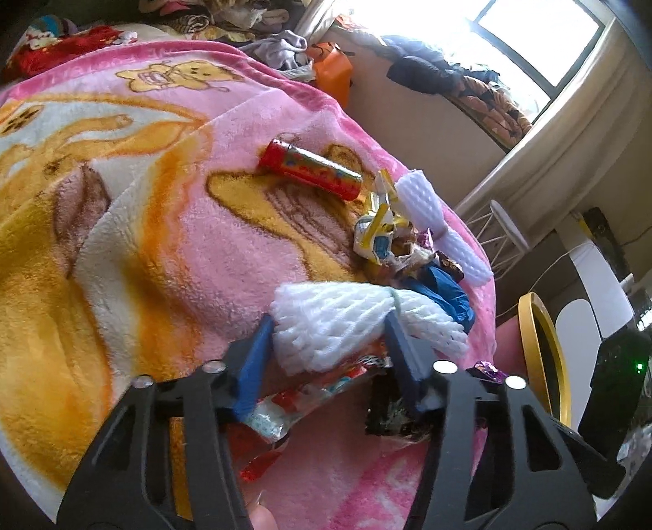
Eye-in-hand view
Identify whichever of pixel (540,235) and pixel (315,171) lies farther from the camera. Return JSON. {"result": "pixel (540,235)"}
Depth comparison between pixel (449,286) and pixel (423,152): which is farther? Return JSON. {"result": "pixel (423,152)"}
From where this photo was taken, how far away is pixel (283,226), in millimetres? Return JSON. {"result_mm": 173}
Based on this photo, what's the distance between pixel (283,226) and pixel (540,235), in millimetres? Return JSON. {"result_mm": 1546}
